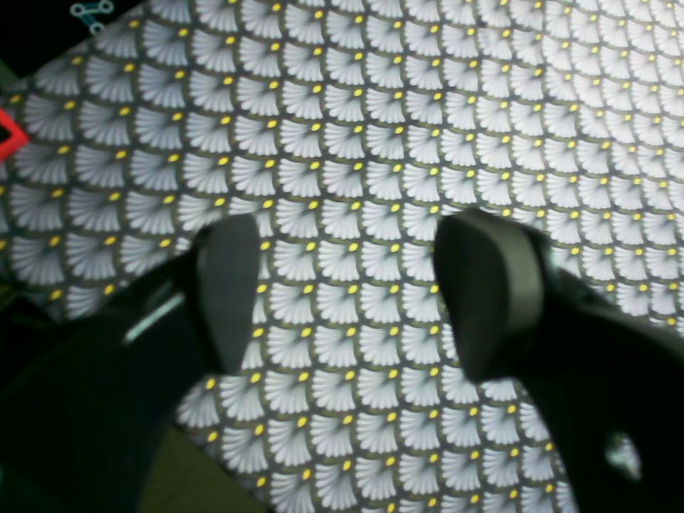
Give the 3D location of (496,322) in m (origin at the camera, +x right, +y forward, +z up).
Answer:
(0.031, 0.075, -0.013)

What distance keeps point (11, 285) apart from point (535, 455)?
0.340m

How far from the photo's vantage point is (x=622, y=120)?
0.303 meters

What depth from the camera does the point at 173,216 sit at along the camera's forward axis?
0.784 ft

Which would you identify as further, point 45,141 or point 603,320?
point 45,141

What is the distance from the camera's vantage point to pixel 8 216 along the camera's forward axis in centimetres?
22.4

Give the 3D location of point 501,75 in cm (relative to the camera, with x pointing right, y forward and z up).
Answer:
(12.1, 28.8, 13.7)

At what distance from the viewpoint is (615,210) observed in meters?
0.291

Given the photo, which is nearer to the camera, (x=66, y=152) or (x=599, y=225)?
(x=66, y=152)

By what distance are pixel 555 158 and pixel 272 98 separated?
0.698 feet

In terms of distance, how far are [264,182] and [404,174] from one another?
0.094 m

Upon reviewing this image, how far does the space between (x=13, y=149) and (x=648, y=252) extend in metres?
0.436

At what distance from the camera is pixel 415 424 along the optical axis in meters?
0.248

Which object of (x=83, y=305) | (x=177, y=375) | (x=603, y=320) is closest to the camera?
(x=603, y=320)

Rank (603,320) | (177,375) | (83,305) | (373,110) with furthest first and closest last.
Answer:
(373,110) > (83,305) > (177,375) > (603,320)

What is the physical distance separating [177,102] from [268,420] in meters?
0.205

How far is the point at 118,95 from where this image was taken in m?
0.242

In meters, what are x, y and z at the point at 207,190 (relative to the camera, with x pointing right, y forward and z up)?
(-0.083, 0.244, 0.041)

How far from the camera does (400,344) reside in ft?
0.831

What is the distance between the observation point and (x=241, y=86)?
0.255 m

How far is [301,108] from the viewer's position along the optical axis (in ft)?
0.853

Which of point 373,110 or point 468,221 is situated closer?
point 468,221

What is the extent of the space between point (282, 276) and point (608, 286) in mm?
241
